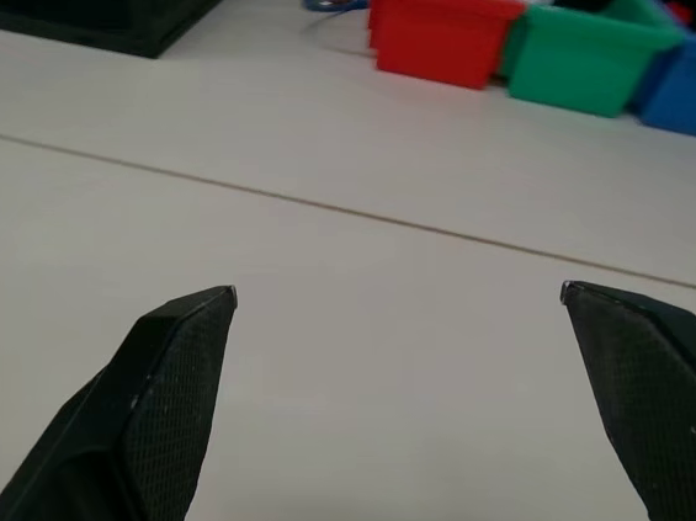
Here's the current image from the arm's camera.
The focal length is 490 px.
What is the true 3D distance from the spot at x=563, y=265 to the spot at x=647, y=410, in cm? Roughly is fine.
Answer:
approximately 22 centimeters
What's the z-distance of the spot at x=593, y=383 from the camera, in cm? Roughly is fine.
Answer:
approximately 9 centimeters
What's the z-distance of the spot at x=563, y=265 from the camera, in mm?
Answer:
approximately 278 millimeters
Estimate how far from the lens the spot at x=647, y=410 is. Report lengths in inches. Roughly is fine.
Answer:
approximately 3 inches
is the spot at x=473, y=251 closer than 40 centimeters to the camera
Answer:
yep
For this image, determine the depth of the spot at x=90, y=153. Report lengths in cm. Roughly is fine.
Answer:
approximately 27 centimeters
